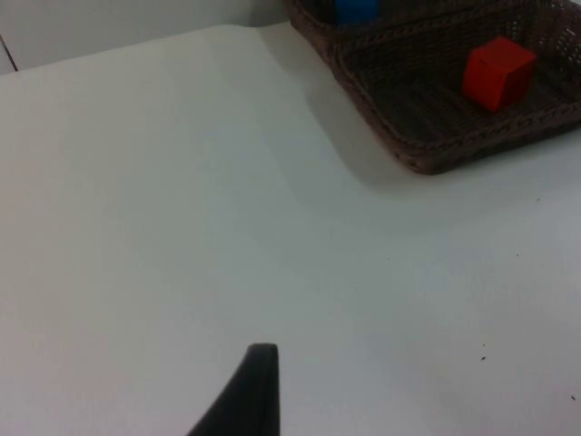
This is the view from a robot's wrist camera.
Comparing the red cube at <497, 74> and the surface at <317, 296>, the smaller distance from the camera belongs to the surface at <317, 296>.
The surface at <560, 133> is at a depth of 56.3 cm.
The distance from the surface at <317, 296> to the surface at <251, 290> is 5.6 cm.
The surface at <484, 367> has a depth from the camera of 42.0 cm.
